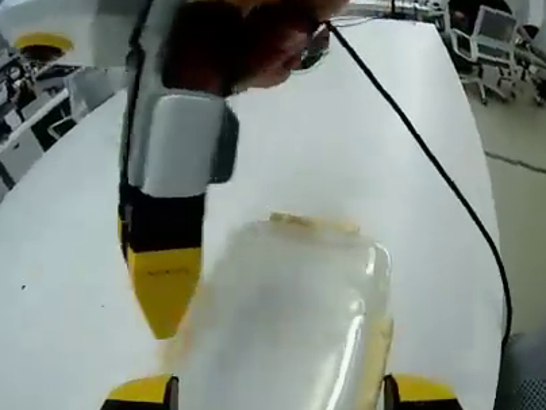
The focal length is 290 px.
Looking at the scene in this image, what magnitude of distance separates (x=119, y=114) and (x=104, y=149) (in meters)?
0.275

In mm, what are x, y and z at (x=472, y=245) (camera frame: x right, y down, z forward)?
(194, 34, 229)

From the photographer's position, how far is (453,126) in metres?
0.378

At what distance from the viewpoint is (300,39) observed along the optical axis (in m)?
0.105

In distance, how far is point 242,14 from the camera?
0.083 m

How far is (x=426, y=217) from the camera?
0.266m

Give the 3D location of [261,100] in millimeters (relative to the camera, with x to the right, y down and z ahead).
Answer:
(-26, -213, 559)

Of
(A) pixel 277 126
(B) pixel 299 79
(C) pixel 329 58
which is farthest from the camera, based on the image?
(C) pixel 329 58

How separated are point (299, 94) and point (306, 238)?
0.369 m

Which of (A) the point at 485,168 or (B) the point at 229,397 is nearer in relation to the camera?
(B) the point at 229,397

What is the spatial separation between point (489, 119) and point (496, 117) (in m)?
0.114

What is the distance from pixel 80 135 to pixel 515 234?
6.119 ft

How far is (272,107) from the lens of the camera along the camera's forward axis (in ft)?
1.711

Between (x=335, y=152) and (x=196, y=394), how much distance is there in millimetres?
326

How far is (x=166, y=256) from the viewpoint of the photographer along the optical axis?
98mm

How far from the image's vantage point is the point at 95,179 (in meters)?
0.514

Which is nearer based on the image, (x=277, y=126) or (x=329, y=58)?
(x=277, y=126)

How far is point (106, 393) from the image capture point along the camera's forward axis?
198 mm

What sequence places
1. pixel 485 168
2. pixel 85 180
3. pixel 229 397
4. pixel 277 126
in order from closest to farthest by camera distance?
pixel 229 397 < pixel 485 168 < pixel 277 126 < pixel 85 180

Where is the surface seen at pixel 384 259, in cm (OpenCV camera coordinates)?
(10.1, 4.8, 24.4)

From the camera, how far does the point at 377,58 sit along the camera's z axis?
66.3cm

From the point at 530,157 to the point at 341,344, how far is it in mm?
2015

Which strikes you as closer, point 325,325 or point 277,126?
point 325,325
